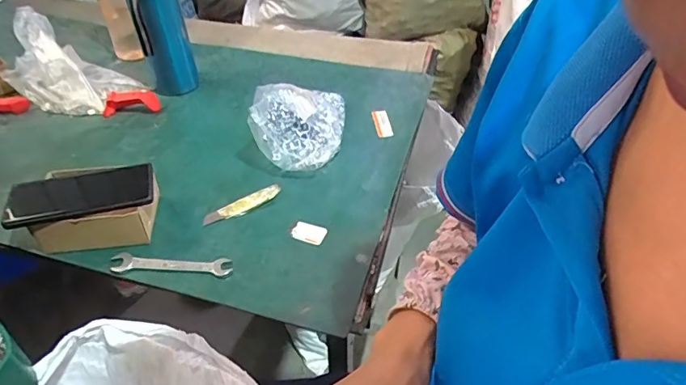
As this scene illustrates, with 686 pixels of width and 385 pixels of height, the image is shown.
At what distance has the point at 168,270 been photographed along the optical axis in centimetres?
57.9

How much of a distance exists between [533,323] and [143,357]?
1.160 feet

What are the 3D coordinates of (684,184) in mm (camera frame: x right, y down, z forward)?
(114, -3, 162)

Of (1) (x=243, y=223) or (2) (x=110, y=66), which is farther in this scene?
(2) (x=110, y=66)

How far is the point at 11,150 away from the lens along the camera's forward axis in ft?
2.349

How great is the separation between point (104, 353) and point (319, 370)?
1021mm

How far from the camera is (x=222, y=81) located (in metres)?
1.001

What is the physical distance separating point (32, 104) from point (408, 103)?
0.624 m

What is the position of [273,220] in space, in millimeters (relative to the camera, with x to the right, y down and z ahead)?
(-95, 38, 664)

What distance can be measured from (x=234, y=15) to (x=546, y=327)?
2565mm

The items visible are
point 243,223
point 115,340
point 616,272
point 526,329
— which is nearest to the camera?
point 616,272

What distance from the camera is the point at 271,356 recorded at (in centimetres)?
154.8

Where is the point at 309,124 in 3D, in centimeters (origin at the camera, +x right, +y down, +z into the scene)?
(-5.6, -11.4, 80.8)

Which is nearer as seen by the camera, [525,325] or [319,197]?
[525,325]

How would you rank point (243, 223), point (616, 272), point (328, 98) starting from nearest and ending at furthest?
point (616, 272), point (243, 223), point (328, 98)

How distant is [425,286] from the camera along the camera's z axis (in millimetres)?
375

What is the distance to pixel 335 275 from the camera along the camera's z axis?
1.917ft

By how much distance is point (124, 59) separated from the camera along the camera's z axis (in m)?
1.064

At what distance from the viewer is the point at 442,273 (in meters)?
0.393

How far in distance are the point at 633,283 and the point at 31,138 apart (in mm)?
830

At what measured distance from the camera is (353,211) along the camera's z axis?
66.8 centimetres

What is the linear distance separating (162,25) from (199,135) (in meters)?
0.196
